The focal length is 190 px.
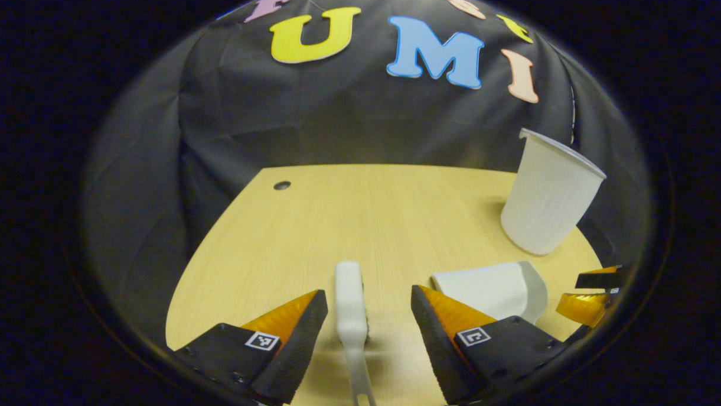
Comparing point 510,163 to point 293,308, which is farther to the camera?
point 510,163

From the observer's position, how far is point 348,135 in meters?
0.512

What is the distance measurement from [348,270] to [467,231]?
262 millimetres

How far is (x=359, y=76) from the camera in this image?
0.383m

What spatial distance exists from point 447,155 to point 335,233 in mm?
457

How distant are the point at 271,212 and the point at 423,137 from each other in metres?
0.473

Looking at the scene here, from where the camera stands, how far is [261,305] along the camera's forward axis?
20.6 cm

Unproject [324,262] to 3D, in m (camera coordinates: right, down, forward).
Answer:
(-0.059, 0.108, 0.286)

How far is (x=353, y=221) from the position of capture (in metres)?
0.369

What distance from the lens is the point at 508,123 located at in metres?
0.423

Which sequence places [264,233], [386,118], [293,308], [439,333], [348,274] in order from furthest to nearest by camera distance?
1. [386,118]
2. [264,233]
3. [348,274]
4. [293,308]
5. [439,333]

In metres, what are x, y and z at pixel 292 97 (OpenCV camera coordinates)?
(-0.191, -0.332, 0.417)

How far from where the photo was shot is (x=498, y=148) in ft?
1.649

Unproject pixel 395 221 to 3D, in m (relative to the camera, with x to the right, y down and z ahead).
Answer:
(0.070, 0.041, 0.366)

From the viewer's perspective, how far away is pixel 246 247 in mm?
299

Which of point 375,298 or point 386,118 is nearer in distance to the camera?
point 375,298

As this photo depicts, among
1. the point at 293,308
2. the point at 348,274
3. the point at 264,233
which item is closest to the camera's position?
the point at 293,308

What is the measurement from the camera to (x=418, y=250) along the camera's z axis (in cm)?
29.9

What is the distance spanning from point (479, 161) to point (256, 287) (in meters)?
0.732

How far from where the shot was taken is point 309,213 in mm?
388

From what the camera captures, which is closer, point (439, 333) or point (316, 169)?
point (439, 333)

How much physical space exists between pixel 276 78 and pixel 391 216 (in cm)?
51.8

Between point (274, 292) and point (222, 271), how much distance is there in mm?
123
